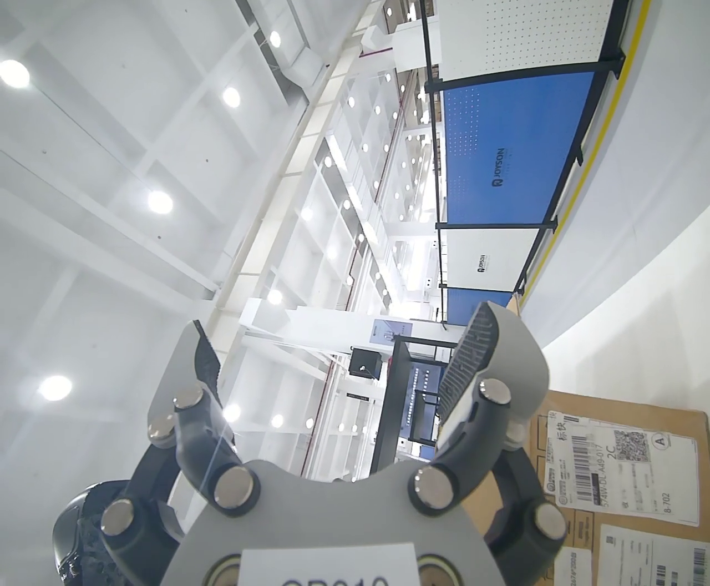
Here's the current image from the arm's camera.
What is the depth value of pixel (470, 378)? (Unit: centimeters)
8.0 centimeters
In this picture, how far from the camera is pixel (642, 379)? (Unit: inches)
12.8 inches
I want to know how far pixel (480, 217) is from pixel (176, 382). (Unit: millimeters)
3278 millimeters
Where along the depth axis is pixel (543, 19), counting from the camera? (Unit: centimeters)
139.1 centimeters
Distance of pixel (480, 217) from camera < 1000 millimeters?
Nope
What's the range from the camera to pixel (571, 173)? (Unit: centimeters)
237.3 centimeters
